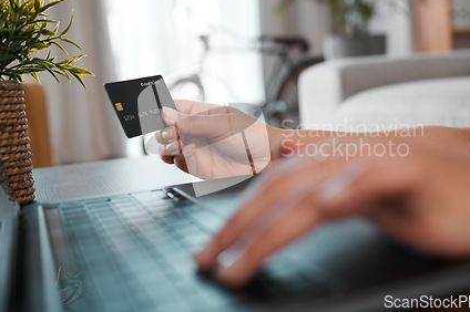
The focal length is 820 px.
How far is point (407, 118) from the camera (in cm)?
119.6
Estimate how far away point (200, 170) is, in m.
0.842
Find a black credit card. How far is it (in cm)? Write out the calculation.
Pixel: (140, 104)
Edges: (104, 86), (165, 125)
Apparent size = √((165 − 104)² + (125 − 86)²) = 72 px
True size ≈ 7.2 cm
Depth = focal length × true size / apparent size = 820 × 7.2 / 72 = 82.0 cm
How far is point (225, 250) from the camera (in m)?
0.654
